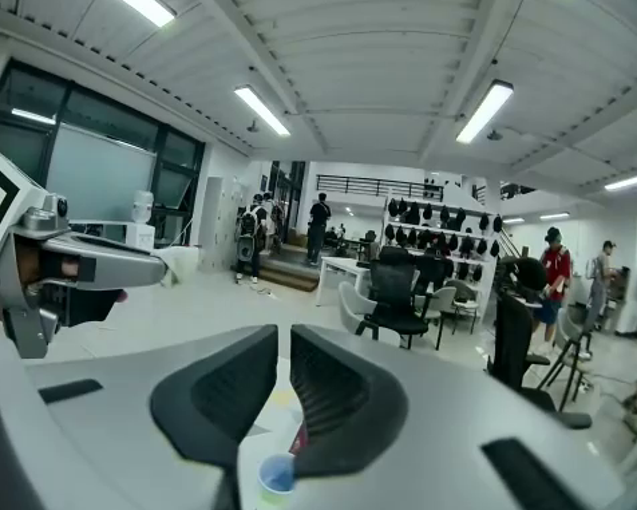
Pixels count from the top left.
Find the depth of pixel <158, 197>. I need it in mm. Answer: 2746 mm
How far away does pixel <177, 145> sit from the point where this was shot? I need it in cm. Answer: 275.1 cm
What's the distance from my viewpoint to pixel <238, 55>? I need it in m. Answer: 1.367 m
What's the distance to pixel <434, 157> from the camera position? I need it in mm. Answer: 3338 mm
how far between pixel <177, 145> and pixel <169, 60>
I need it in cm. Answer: 176.2 cm
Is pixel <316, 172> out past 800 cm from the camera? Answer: no
